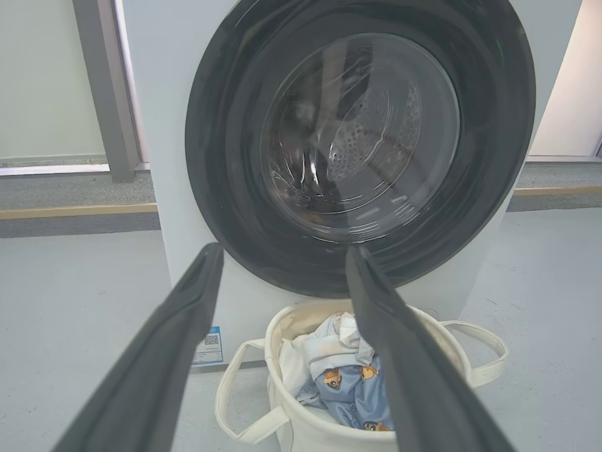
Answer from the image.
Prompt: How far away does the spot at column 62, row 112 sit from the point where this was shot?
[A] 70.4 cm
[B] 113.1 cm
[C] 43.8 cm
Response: B

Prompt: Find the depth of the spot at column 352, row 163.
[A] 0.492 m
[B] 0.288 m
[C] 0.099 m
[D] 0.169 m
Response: A

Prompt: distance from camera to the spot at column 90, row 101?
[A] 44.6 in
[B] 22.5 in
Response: A

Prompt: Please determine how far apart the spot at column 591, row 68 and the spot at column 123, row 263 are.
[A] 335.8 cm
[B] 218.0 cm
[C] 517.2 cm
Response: B

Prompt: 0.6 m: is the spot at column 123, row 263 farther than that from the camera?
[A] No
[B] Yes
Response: B

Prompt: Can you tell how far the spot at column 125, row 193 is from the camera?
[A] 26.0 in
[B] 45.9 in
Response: B

